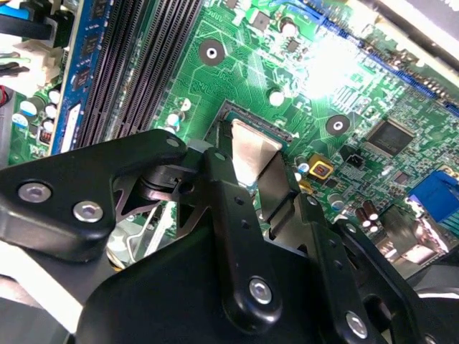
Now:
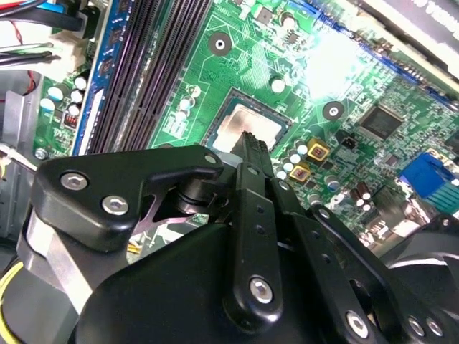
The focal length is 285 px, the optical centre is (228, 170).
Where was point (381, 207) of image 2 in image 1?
[390, 228]
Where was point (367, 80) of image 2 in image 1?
[376, 92]
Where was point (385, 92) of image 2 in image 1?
[395, 105]
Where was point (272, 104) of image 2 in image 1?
[271, 118]
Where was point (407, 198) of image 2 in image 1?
[418, 218]
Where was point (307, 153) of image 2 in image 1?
[308, 170]
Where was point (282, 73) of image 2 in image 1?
[281, 84]
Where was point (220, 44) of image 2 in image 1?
[212, 52]
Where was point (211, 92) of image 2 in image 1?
[202, 105]
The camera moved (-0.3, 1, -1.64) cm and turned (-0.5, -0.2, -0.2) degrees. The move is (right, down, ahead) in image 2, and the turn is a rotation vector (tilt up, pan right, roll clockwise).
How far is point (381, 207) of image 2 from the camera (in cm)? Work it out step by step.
Same point in image 1: (390, 228)
Lens distortion: small
Corrected for the turn = (390, 228) rotated by (0.5, 0.2, 0.2) degrees = (391, 226)
Shift in y = 226 - 207 = 19 px
Pixels from centre = 226 - 170 = 56 px
Depth = (focal length * move down - pixels from centre * move ahead) / shift = (285 * 1 - 56 * (-1.64)) / 19 = (285 - (-91.84)) / 19 = 376.84 / 19 = 19.8 cm
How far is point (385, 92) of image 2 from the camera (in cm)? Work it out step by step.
Same point in image 1: (395, 105)
Lens distortion: small
Corrected for the turn = (395, 105) rotated by (0.5, 0.2, 0.2) degrees = (397, 103)
Shift in x = 397 - 385 = 12 px
Pixels from centre = 397 - 228 = 169 px
Depth = (focal length * move right - pixels from centre * move ahead) / shift = (285 * (-0.3) - 169 * (-1.64)) / 12 = (-85.5 - (-277.16)) / 12 = 191.66 / 12 = 16.0 cm
